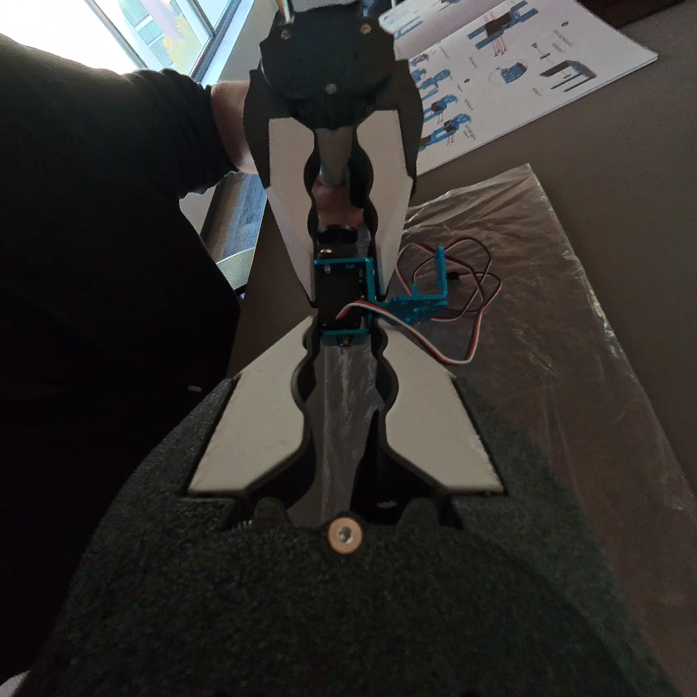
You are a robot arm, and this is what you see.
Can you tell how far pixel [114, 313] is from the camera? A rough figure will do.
~0.25 metres

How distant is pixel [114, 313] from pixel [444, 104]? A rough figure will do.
~0.37 metres

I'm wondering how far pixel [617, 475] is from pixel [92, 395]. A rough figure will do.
~0.34 metres

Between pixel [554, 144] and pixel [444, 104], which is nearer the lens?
pixel [554, 144]

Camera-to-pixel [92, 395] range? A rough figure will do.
~0.23 metres

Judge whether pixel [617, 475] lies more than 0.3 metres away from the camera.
no

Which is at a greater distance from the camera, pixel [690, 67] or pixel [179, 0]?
pixel [179, 0]

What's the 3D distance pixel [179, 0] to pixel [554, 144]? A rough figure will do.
~3.91 metres

